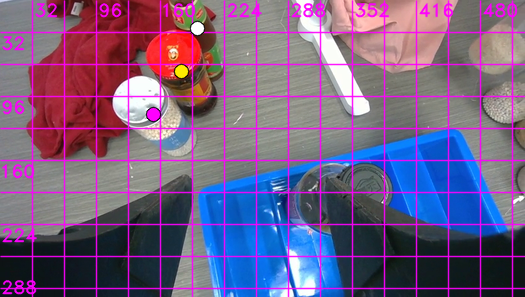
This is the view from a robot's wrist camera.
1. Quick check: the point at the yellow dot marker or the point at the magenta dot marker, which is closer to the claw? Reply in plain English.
Pretty sure it's the point at the magenta dot marker.
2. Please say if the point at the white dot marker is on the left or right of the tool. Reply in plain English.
Pretty sure it's left.
